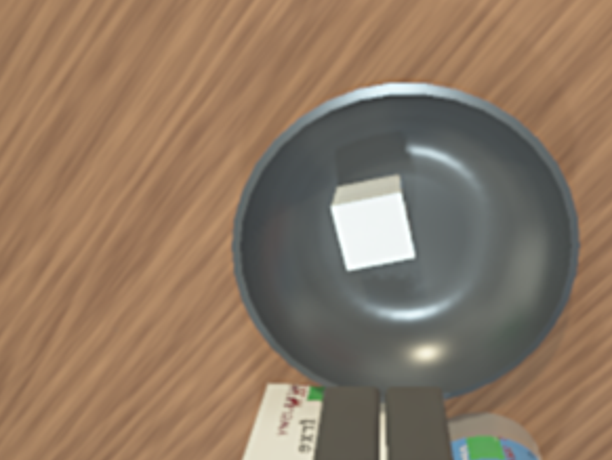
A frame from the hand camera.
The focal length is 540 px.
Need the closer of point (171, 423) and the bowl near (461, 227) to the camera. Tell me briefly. The bowl near (461, 227), it seems.
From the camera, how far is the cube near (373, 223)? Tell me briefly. 18.6 cm from the camera.
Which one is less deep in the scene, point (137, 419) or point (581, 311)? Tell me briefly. Point (581, 311), it seems.
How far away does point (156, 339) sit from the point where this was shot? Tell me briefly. Around 25.0 cm.
